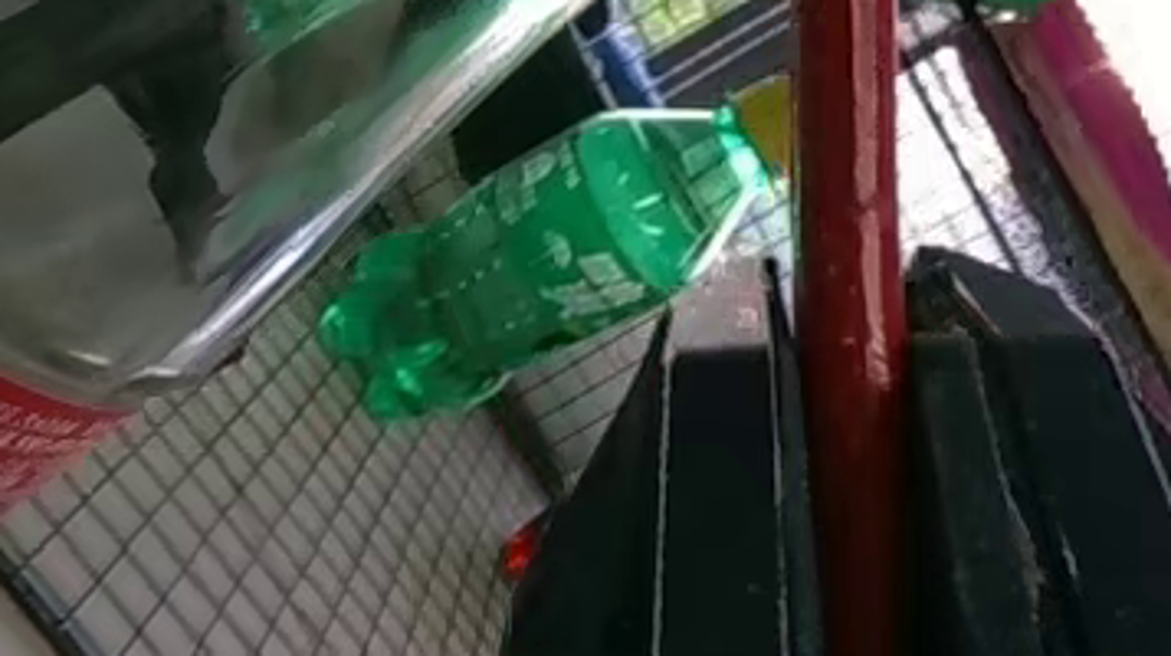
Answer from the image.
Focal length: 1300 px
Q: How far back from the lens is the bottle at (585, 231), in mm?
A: 383 mm
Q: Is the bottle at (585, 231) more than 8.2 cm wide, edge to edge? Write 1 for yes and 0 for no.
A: 0
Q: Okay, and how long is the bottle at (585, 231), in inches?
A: 5.6 in
